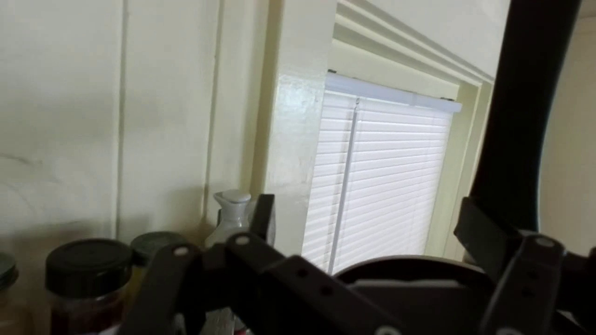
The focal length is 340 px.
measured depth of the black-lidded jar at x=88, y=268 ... 21 cm
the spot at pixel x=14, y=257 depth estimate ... 25 cm
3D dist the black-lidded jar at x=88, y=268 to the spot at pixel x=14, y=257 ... 8 cm
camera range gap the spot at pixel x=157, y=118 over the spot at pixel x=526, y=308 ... 22 cm
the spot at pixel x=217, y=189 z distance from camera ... 36 cm
